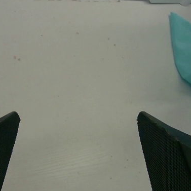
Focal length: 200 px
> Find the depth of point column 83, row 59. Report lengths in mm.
I'd say 501 millimetres.
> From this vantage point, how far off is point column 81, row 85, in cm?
The camera is 45.8 centimetres from point column 81, row 85.
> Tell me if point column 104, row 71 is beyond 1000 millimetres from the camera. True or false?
False.
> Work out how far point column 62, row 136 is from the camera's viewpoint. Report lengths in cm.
Approximately 38.4 centimetres.
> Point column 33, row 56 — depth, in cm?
Roughly 46.3 centimetres.
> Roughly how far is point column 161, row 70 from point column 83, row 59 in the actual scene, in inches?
roughly 8.7 inches
